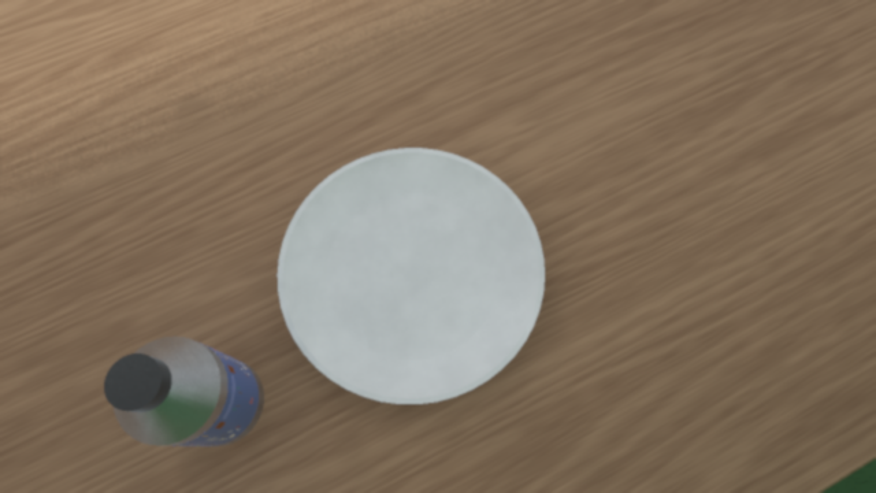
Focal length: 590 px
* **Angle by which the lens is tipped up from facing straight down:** 19°
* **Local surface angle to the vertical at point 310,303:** 64°
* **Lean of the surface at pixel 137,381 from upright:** 90°
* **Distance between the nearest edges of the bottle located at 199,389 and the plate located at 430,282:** 3.8 centimeters
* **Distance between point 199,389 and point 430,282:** 19.3 centimeters
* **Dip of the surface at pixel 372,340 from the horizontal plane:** 0°
